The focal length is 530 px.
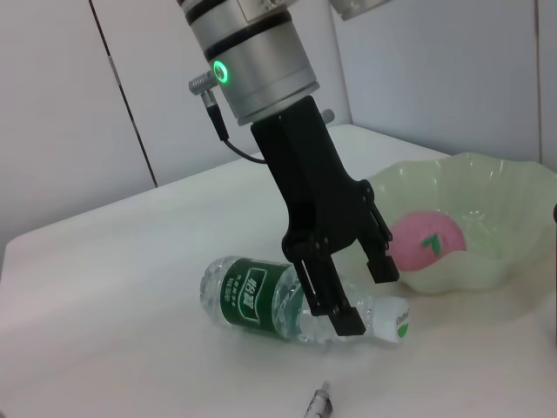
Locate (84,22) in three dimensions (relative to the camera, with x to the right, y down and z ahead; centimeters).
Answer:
(-29.0, -27.4, 77.5)

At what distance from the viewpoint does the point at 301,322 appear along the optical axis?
404 mm

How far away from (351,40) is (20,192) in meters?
0.574

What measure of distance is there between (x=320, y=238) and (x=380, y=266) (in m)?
0.081

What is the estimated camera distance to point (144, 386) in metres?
0.429

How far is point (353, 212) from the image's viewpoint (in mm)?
340

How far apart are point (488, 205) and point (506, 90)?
0.163 m

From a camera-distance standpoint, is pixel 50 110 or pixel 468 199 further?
pixel 50 110

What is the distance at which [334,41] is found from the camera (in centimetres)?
91.2

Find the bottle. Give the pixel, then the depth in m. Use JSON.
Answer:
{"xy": [262, 297], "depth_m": 0.418}

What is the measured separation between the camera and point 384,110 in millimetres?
858

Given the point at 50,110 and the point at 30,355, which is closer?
the point at 30,355

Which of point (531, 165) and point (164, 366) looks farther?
point (531, 165)

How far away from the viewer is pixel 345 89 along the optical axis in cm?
94.3

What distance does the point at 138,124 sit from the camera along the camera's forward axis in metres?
0.854

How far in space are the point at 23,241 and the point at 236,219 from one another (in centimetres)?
33.4

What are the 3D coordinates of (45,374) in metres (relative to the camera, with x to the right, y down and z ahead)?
(-0.212, 0.145, 0.473)

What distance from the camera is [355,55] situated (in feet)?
2.862
